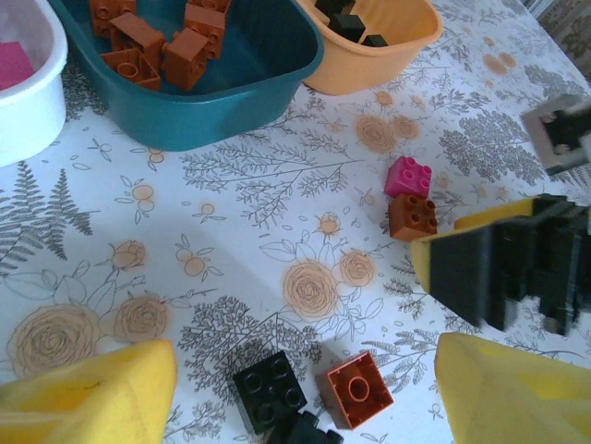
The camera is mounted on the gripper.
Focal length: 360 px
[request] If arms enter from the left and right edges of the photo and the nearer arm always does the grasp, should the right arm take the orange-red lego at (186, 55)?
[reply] no
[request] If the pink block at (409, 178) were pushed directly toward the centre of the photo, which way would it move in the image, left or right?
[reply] left
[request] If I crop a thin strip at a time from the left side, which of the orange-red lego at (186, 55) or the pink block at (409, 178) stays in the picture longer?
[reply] the pink block
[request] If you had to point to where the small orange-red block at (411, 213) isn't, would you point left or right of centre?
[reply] left
